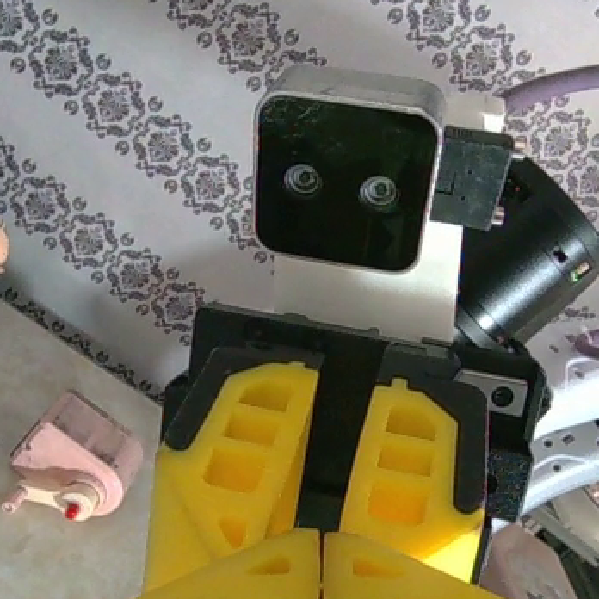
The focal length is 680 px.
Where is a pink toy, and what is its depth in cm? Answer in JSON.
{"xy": [76, 462], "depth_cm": 51.2}
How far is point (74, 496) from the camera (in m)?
0.50
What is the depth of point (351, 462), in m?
0.18
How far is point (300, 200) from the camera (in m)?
0.16
